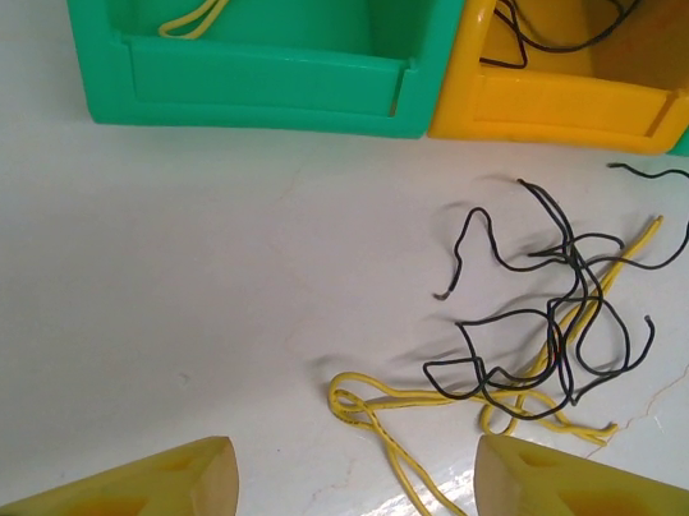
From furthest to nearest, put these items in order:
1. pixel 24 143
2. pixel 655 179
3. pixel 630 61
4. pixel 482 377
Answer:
1. pixel 655 179
2. pixel 630 61
3. pixel 482 377
4. pixel 24 143

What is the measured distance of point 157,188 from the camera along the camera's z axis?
196 mm

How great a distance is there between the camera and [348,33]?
226 millimetres

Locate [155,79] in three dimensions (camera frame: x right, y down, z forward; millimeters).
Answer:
(-61, -58, 164)

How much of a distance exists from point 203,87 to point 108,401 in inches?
4.52

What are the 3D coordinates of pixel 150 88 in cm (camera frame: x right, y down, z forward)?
(-6.3, -5.5, 16.5)

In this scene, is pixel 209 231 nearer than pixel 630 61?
Yes

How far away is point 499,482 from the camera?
7.8 centimetres

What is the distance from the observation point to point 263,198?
0.676 ft

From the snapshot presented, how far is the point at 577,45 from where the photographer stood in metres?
0.260

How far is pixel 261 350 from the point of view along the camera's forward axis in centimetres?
19.4

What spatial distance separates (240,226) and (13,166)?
0.084 m

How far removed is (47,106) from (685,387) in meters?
0.312

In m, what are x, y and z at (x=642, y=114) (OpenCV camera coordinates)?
(0.127, -0.061, 0.214)

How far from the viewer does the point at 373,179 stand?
0.221 metres

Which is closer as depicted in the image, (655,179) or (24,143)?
(24,143)

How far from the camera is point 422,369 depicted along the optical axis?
0.210 metres

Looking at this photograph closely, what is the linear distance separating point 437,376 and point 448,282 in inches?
1.60

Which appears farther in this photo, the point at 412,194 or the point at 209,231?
the point at 412,194

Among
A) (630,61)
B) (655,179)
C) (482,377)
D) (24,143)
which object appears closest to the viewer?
(24,143)

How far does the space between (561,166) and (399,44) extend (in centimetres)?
11.0

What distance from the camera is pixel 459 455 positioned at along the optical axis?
0.207 metres

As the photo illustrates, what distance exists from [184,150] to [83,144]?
0.037 m
